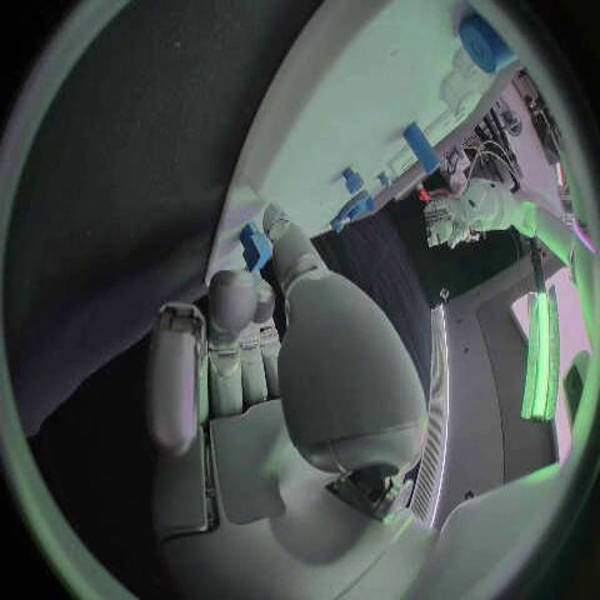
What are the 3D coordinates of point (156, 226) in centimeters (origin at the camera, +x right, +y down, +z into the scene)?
(-7.3, -3.1, 6.7)

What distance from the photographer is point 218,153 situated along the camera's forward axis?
61mm

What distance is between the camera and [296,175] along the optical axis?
8.3cm

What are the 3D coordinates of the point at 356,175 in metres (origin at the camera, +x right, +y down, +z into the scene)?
(0.045, -0.074, 0.107)

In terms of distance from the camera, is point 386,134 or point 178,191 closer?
point 178,191

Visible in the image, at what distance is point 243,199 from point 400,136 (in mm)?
140

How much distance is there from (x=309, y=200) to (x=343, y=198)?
0.086 metres

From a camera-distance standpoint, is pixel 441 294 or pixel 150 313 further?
pixel 441 294

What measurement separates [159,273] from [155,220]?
4.4cm

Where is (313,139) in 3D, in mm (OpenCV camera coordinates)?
(8, -59, 63)

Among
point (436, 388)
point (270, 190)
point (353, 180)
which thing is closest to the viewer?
point (270, 190)

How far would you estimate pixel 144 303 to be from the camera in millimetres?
104

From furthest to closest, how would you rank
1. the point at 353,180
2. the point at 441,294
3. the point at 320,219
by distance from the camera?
the point at 441,294 → the point at 320,219 → the point at 353,180

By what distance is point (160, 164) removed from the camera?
45 mm

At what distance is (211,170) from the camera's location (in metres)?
0.067

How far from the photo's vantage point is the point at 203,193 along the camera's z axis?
0.246 feet

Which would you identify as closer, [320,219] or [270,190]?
[270,190]

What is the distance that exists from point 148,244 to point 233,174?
5.7 centimetres

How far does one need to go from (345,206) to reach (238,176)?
0.216 meters

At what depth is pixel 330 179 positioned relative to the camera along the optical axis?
11.3cm

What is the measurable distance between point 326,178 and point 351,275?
3.278 feet

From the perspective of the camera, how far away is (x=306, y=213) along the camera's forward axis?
0.179m

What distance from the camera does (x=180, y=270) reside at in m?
0.114
